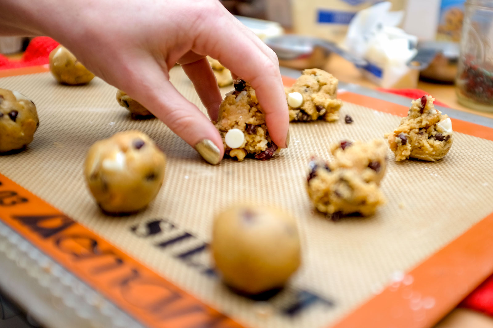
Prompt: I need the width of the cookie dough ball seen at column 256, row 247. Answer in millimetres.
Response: 41 millimetres

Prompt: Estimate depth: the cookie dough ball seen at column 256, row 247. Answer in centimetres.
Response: 28.8 centimetres

